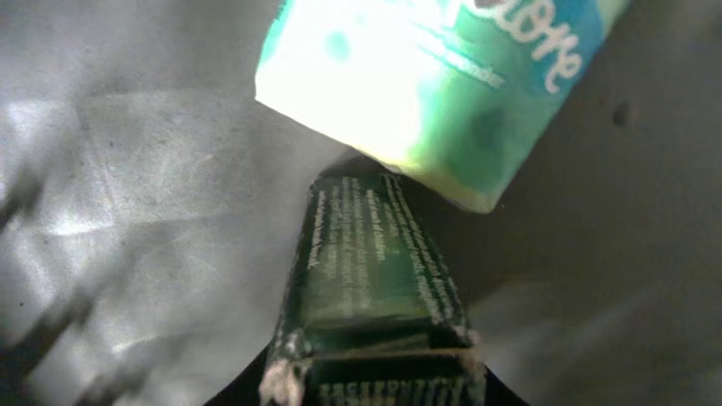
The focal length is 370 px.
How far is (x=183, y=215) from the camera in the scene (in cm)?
9.7

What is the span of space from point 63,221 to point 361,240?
8.1 centimetres

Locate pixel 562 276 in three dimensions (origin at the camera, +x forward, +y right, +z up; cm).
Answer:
(11.7, 6.4, -2.4)

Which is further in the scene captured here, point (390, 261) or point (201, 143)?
point (201, 143)

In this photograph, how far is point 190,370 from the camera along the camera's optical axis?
0.378ft

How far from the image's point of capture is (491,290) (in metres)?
0.116

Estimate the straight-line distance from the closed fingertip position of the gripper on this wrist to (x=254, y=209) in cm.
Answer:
4.3

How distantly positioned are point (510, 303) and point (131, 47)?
0.415 feet

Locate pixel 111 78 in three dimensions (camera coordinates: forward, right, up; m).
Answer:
(0.084, -0.058, 0.029)

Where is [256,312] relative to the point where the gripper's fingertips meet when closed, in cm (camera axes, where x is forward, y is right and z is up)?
(1.5, -3.2, 0.1)

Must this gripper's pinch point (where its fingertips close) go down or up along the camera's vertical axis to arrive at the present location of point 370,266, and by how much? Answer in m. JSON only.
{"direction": "up", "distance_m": 0.023}

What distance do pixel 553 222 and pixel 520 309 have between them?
31 millimetres

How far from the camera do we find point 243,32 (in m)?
0.083

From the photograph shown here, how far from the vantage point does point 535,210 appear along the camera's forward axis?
0.108 metres

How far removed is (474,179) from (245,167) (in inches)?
2.26

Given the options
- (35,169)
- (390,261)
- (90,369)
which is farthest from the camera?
(90,369)

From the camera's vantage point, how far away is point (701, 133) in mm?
104

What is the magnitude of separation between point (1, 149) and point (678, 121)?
17.6 centimetres

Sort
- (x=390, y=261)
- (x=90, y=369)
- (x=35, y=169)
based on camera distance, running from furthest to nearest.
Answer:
(x=90, y=369) → (x=35, y=169) → (x=390, y=261)

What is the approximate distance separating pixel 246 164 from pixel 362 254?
0.146 feet

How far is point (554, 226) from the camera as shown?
4.34 inches

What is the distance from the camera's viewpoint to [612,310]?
124 mm

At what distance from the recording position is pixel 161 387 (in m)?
0.116

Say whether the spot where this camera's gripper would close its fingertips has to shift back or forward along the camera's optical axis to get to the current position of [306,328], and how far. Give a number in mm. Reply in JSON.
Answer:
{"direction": "back", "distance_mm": 43}

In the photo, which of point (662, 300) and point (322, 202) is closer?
point (322, 202)

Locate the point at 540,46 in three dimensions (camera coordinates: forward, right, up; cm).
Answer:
(6.1, 3.0, 2.6)

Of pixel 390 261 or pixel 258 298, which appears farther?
pixel 258 298
